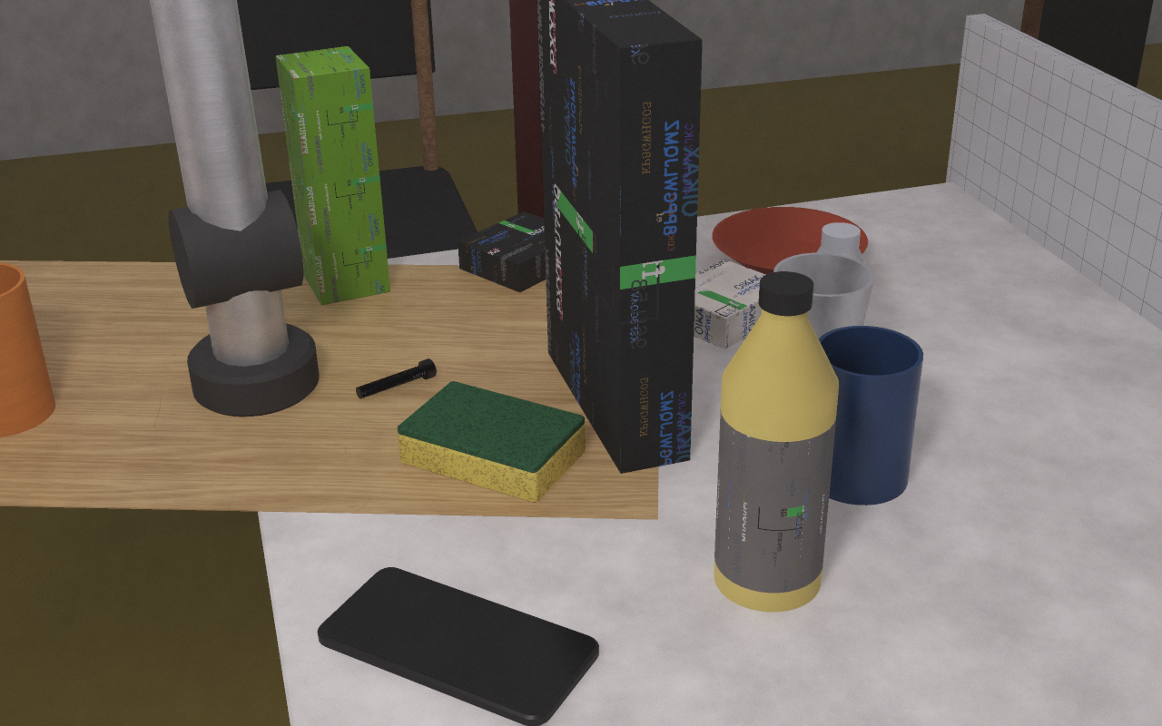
Input: Is the plate @ 774,235 set back farther from the camera than the phone @ 461,645?
Output: yep
Input: what depth is the spot at pixel 588,308 at
Give it in cm. Tell me briefly.
Output: Somewhere near 98.1 cm.
Input: Is the mug @ 872,412 less than 200 cm out from the lens?
Output: yep
Input: How far is the spot at pixel 362,126 from where the picture was taken? Give it in cm. Tell me briefly.
Output: It's about 114.6 cm away.
Input: The spot at pixel 920,392 and the spot at pixel 793,246: which of them is farther from the lens? Tell me briefly.
Output: The spot at pixel 793,246 is the farther one.
Input: Which object lies further away from the lens, the spot at pixel 629,416 or the box @ 334,172? Tell me briefly.
Output: The more distant is the box @ 334,172.
Input: What's the camera's distance to the spot at pixel 704,315? Give it in cm. Tell me briefly.
Output: That's 112.7 cm.
